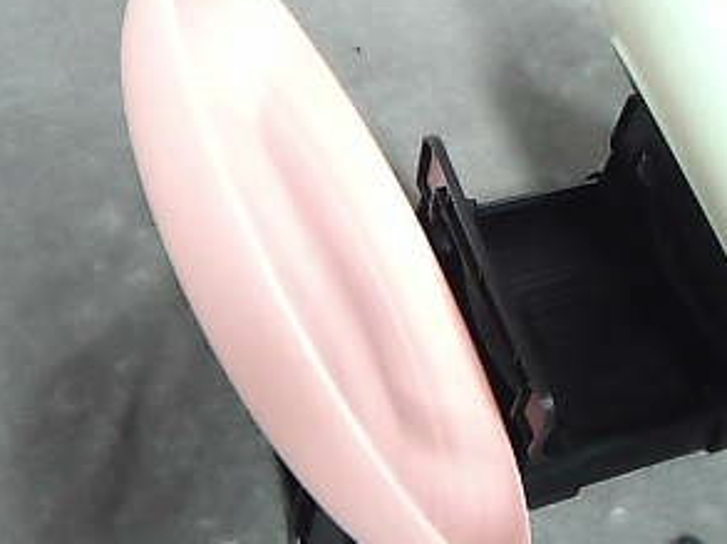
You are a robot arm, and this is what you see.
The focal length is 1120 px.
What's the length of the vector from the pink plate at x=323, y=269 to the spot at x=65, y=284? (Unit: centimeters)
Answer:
Roughly 10.6cm in a straight line.
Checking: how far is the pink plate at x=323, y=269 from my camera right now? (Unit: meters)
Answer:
Looks like 0.370m.
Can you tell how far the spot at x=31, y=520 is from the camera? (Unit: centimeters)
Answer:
37.4cm, roughly.
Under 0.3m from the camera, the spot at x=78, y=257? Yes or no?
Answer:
no
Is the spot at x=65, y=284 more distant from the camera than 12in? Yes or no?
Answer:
yes
